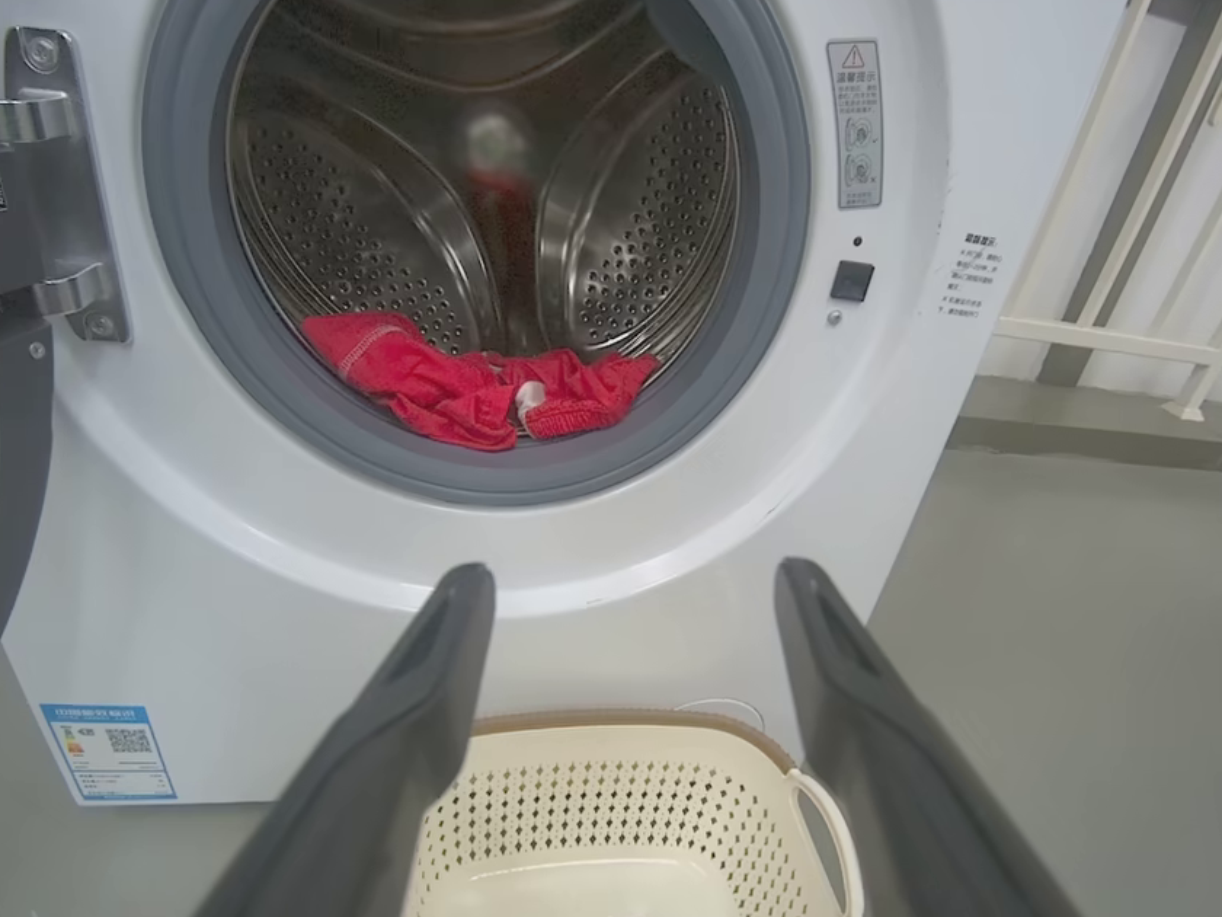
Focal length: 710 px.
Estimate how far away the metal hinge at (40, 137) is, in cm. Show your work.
Physical size ≈ 14.4 cm
Edge pixels: (19, 27), (79, 337)
Apparent size = √((79 − 19)² + (337 − 27)²) = 316 px
Depth = focal length × physical size ÷ apparent size = 710 × 14.4 ÷ 316 = 32.4 cm
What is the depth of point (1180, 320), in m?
1.451
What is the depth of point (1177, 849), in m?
0.661
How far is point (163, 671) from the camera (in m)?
0.478
